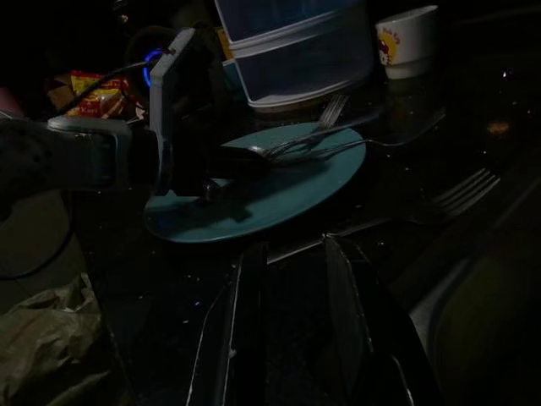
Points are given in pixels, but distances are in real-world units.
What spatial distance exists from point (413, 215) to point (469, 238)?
3.6cm

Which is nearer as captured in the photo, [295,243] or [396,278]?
[396,278]

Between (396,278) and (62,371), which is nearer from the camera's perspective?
(396,278)

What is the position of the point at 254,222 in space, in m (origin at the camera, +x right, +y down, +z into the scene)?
(-0.013, 0.021, 0.267)

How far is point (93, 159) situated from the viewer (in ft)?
0.824

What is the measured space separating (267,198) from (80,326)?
0.850m

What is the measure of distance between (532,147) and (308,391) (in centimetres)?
24.9

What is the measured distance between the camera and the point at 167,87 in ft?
0.864

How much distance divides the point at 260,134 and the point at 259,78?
7.68 inches

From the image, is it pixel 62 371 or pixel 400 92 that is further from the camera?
pixel 62 371

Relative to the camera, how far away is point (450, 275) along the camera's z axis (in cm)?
20.5

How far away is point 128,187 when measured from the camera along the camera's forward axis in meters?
0.276

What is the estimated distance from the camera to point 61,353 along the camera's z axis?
0.868m

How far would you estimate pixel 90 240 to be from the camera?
34.6 centimetres

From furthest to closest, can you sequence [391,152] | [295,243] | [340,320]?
[391,152] > [295,243] > [340,320]

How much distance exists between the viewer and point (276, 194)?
301mm

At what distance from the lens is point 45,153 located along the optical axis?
9.06 inches

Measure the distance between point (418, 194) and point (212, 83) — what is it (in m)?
0.436

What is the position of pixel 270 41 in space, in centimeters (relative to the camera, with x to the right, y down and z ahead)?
(0.2, -22.3, 48.6)

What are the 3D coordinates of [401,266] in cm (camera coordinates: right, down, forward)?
(8.0, 4.3, 20.3)

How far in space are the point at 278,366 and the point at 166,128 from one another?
198mm

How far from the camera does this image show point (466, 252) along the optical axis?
210 millimetres

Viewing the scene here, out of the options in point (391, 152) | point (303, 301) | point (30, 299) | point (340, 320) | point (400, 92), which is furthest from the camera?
point (30, 299)
